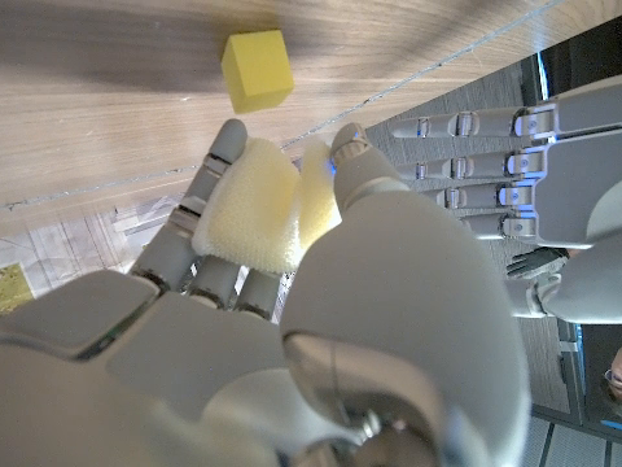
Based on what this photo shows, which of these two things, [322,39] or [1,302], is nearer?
[322,39]

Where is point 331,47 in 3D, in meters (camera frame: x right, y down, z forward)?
(0.011, -0.104, 0.180)

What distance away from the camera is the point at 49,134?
154 mm

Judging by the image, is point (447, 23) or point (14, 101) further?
point (447, 23)

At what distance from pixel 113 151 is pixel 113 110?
0.08 m

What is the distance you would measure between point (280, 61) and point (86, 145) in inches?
6.03

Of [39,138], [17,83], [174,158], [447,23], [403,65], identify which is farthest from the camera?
[174,158]

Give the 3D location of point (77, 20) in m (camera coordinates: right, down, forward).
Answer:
(-0.076, -0.064, 0.088)

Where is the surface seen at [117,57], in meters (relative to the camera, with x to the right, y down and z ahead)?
(-0.080, -0.067, 0.113)

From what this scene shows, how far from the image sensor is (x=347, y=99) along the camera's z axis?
31.8 cm

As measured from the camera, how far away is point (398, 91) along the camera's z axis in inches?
14.38

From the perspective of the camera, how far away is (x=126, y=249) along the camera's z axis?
0.55 meters

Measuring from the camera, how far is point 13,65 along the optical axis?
9.5 centimetres

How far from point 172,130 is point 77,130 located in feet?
0.23

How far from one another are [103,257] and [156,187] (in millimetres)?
201

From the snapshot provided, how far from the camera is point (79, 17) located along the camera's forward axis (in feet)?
0.29

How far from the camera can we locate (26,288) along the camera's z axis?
1.434 feet

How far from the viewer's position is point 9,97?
4.37 inches

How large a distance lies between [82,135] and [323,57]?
161 millimetres

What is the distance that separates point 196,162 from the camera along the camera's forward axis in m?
0.37

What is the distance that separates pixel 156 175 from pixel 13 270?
326mm

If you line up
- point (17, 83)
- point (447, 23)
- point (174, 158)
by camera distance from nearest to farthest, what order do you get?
point (17, 83) → point (447, 23) → point (174, 158)
